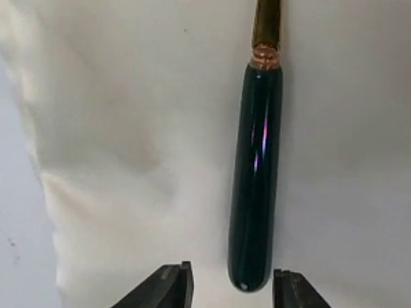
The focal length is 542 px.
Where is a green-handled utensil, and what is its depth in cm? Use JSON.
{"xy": [253, 175], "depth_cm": 16.7}
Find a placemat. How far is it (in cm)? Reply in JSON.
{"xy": [156, 66], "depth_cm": 15.5}
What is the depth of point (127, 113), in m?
0.165
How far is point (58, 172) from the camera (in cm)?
18.2
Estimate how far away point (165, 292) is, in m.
0.127
